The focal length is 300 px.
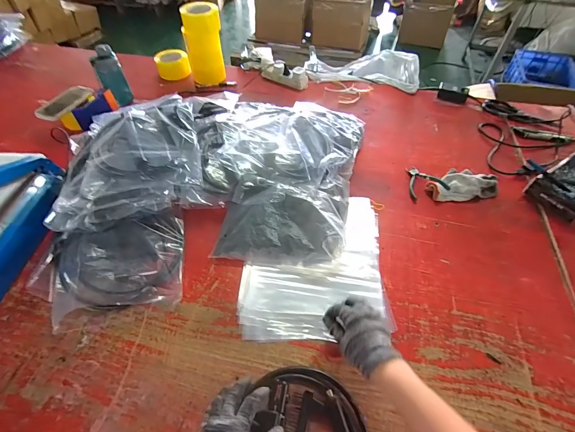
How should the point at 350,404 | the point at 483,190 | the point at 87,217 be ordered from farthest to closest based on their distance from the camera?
1. the point at 483,190
2. the point at 87,217
3. the point at 350,404

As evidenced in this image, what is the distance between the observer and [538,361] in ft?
1.681

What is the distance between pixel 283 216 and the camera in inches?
25.89

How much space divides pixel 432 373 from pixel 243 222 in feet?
1.460

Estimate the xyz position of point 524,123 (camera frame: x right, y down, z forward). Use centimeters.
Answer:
(72.5, -28.3, 93.5)

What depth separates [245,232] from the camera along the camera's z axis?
2.130 ft

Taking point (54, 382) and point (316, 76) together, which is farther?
point (316, 76)

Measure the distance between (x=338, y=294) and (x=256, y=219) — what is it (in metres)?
0.230

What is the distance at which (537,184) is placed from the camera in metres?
0.716

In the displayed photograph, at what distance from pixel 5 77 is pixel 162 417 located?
1460 millimetres

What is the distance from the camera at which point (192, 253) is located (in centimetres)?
66.1

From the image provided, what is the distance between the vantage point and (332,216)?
2.089ft

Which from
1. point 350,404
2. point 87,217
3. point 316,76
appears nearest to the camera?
point 350,404

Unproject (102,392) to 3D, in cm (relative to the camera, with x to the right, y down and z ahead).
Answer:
(-29.9, 28.5, 48.9)

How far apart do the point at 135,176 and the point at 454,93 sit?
1.011 metres

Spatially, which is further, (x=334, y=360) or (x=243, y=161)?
(x=243, y=161)

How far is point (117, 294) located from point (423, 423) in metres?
0.549

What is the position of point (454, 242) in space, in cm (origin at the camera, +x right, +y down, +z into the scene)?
(36.6, 5.8, 66.7)

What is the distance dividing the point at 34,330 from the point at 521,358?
2.840 ft

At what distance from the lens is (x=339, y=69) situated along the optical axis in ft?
4.501

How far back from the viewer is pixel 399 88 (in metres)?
1.108

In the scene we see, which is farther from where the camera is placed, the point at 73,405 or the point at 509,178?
the point at 509,178

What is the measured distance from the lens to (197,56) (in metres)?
1.056
